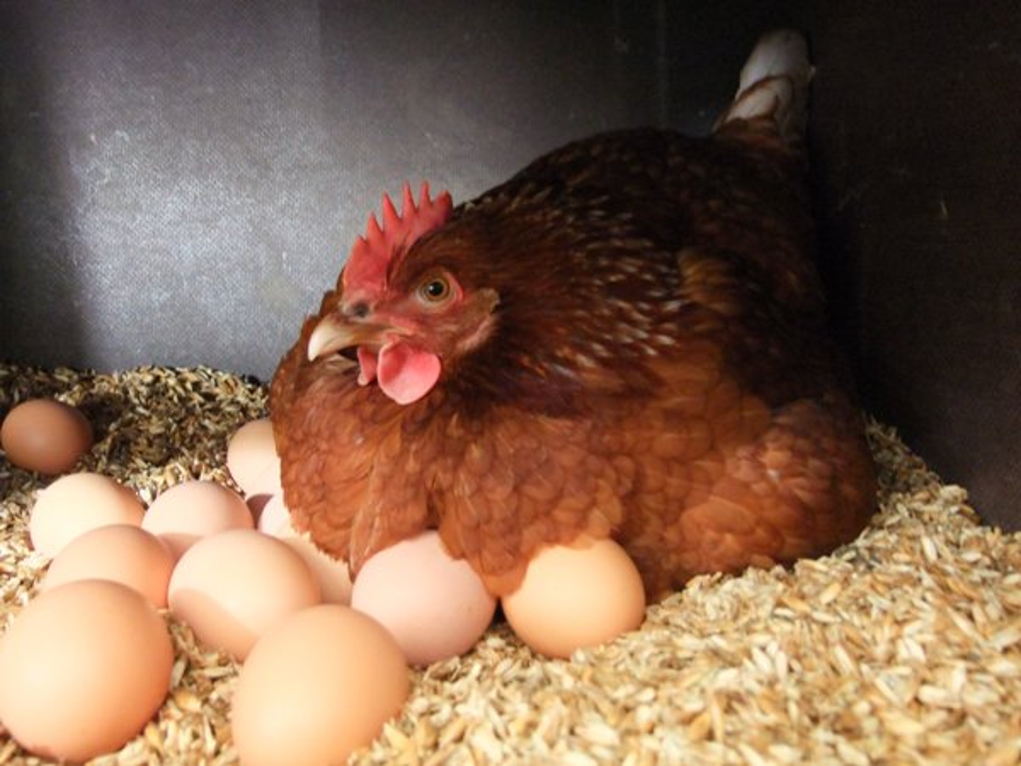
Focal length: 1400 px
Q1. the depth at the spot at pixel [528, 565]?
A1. 477mm

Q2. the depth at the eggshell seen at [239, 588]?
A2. 477mm

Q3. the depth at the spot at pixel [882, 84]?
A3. 591mm

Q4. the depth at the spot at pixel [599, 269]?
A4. 501mm

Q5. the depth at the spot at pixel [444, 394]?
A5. 488mm

